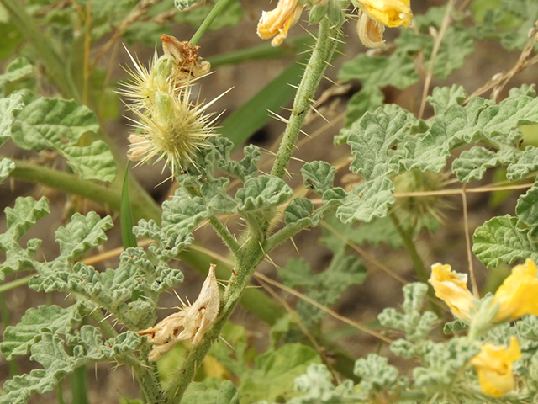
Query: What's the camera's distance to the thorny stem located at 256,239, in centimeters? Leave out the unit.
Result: 23.1
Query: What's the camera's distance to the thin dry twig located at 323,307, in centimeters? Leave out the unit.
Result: 31.4
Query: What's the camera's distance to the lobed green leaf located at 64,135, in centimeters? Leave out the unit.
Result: 27.4
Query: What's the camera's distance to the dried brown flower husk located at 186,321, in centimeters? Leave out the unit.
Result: 22.5
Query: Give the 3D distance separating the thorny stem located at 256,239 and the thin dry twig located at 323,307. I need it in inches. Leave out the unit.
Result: 3.5
